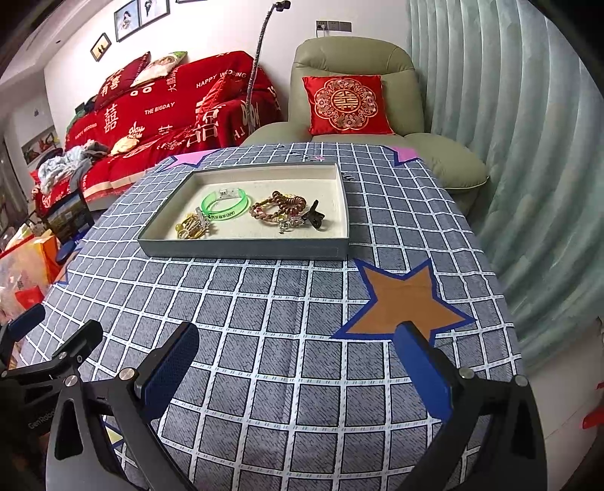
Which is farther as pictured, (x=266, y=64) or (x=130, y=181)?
(x=266, y=64)

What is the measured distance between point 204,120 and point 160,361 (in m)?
1.098

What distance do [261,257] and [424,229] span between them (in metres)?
0.240

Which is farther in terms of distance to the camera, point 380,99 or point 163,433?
point 380,99

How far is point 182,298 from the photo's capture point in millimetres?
250

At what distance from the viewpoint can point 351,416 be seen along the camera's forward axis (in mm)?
156

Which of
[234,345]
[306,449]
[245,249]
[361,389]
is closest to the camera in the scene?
[306,449]

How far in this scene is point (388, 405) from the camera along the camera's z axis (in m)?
0.157

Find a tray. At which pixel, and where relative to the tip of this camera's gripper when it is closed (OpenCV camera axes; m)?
(245,251), offset (-0.061, -0.045, 0.146)

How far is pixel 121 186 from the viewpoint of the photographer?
3.725ft

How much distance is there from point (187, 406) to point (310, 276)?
19.1cm

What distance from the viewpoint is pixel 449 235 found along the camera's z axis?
0.974 feet

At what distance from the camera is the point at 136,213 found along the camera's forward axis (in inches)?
15.75

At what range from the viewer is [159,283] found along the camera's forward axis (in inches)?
10.45

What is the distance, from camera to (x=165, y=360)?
0.239 ft

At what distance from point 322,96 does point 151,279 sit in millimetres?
1101

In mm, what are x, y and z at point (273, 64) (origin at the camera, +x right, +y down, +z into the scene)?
(-158, -1403, 1241)

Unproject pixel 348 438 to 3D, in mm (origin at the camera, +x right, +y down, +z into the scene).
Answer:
(43, 144, 142)

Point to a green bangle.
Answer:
(225,206)
